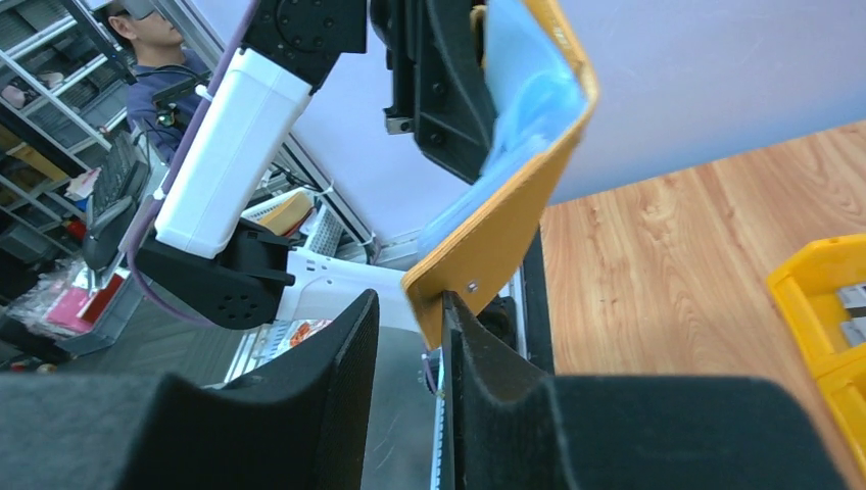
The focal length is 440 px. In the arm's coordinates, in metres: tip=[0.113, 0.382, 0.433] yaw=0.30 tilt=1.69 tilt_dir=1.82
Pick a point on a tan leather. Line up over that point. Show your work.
Tan leather: pixel (470, 265)
Going straight down, the gripper lands: below the picture
Offset right in the picture ≈ 0.018 m
Offset up in the picture ≈ 0.020 m
Picture right, in the arm's axes = (cos(yaw), sin(yaw)) = (cos(0.30), sin(0.30)) = (0.955, 0.296)
Picture up, in the arm's axes = (-sin(yaw), cos(yaw)) = (-0.296, 0.955)
Move = offset right * picture right + offset up * picture up = 0.018 * (0.955, 0.296) + 0.020 * (-0.296, 0.955) = (0.011, 0.024) m
New position = tip + move = (0.113, 0.382) + (0.011, 0.024) = (0.124, 0.406) m
Distance to move = sqrt(0.011^2 + 0.024^2) = 0.026 m
Lined up before moving (within 0.02 m)? 0.026 >= 0.02, so no
